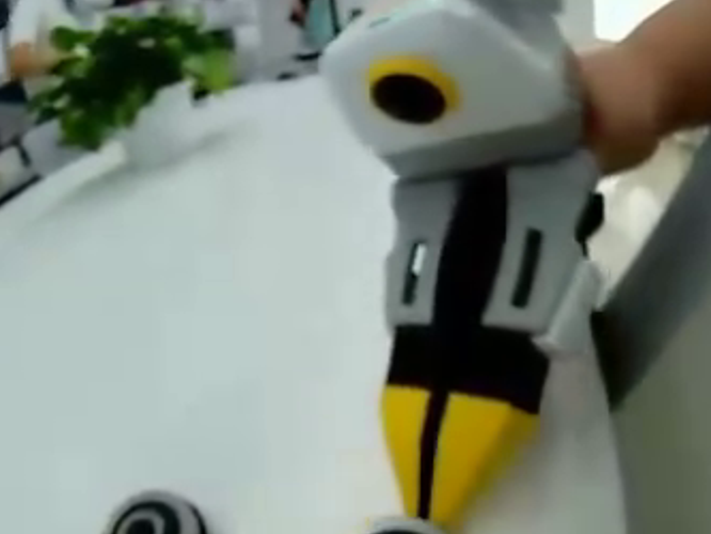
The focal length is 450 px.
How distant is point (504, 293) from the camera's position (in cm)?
13.2

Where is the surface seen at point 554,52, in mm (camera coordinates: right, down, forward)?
(57, -68, 118)

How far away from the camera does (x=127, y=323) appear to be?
287 millimetres

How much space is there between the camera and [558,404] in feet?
0.58

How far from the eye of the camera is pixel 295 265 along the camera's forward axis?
314 mm

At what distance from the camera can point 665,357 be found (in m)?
0.18

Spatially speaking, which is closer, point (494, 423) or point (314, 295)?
point (494, 423)

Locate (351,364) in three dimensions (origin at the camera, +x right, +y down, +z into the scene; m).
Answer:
(-0.002, 0.047, 0.218)

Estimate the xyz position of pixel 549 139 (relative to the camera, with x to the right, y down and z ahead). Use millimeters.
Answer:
(58, -42, 128)

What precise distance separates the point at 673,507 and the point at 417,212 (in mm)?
167

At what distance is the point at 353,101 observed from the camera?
14.0 centimetres

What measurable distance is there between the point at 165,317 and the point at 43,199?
742mm

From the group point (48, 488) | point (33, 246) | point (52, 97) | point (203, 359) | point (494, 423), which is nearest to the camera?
point (494, 423)

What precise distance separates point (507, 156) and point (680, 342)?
0.426 feet

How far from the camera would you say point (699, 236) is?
17.2 cm

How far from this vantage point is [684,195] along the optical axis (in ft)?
0.59

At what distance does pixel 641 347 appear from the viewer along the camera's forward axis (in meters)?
0.20

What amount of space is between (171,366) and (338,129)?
523 millimetres

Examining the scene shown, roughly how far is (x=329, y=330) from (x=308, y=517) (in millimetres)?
113

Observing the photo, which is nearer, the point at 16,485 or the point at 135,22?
the point at 16,485

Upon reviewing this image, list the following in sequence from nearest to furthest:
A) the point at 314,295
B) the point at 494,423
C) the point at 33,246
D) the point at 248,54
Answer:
the point at 494,423 → the point at 314,295 → the point at 33,246 → the point at 248,54

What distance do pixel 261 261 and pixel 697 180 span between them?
0.28 metres

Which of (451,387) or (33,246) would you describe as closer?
(451,387)
